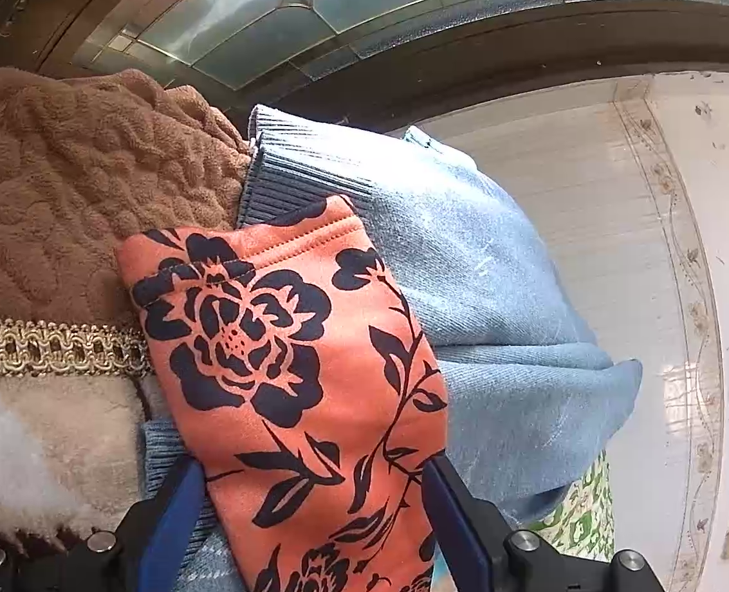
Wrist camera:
Input: Which is nearer to us in this shot, the blue knitted garment near (493, 304) or the surface at (412, 31)?
Output: the blue knitted garment near (493, 304)
Input: I want to know how far the surface at (473, 178) is from the camera. Measure in centimetres.
Output: 31.4 cm
Input: For this image, is the surface at (527, 318) less than 40 cm away from the camera? Write 1 for yes and 0 for no.
Output: 1
